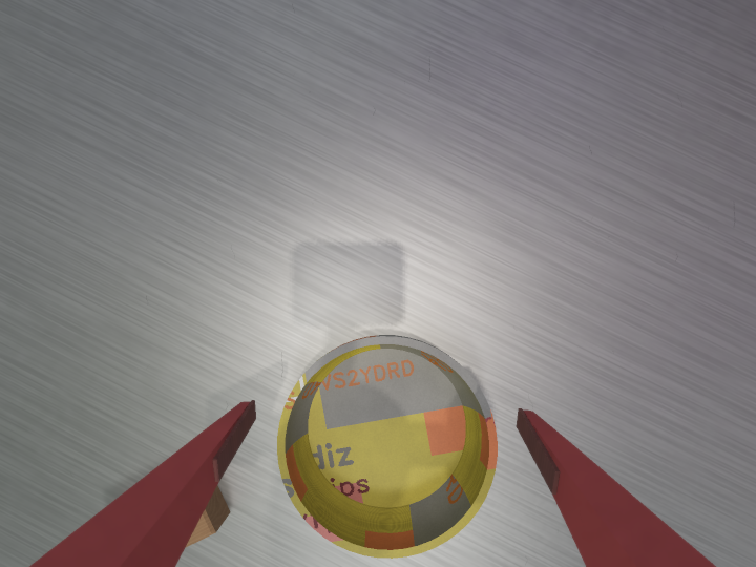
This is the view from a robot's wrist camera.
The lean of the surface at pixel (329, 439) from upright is 90°.
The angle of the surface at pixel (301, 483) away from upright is 8°.
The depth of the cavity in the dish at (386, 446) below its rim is 0.02 m.
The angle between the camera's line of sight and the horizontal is 88°.
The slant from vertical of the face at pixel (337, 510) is 17°.
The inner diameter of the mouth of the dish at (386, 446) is 0.09 m.
